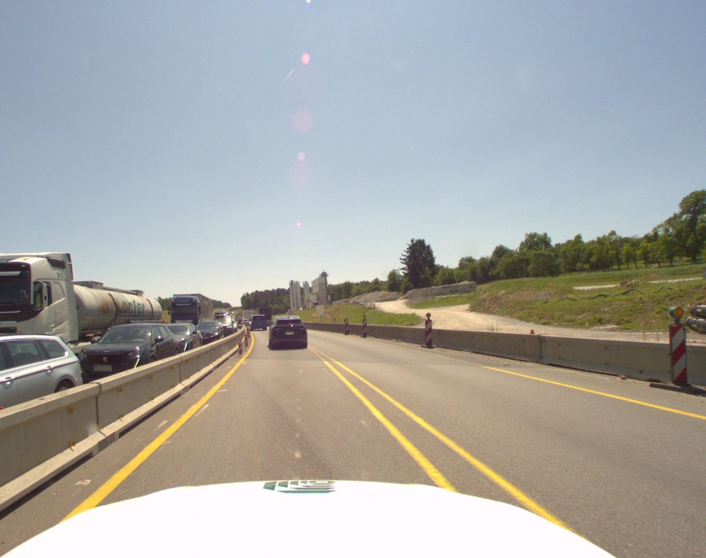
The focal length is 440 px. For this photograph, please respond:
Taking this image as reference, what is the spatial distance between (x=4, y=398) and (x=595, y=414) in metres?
7.52

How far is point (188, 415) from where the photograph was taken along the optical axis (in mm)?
6708

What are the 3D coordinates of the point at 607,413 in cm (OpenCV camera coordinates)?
(357, 192, 672)

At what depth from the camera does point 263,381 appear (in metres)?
10.4

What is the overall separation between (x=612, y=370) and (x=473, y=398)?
4.40 metres

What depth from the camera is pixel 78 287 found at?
13676 mm

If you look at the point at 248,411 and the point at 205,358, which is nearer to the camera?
the point at 248,411

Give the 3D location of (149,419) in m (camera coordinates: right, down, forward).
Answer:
(-3.26, 2.19, 6.44)

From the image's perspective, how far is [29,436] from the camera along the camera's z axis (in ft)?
11.7

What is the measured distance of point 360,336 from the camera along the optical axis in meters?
29.4

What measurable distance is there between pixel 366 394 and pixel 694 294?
3250 cm

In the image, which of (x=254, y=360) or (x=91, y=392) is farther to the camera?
(x=254, y=360)

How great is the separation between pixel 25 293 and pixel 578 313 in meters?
37.0

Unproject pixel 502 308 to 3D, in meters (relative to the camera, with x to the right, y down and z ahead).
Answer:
(15.02, 3.20, 47.71)

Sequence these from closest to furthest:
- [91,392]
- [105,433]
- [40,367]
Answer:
[91,392]
[105,433]
[40,367]

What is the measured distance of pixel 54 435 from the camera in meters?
4.01

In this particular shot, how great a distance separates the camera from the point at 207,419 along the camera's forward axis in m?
6.40

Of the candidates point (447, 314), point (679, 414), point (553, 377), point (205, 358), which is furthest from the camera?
point (447, 314)

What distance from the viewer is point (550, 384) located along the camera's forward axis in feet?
30.7

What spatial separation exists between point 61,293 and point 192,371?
6.26 metres

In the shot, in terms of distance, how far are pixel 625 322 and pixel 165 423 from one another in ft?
114

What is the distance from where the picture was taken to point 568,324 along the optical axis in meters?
36.1
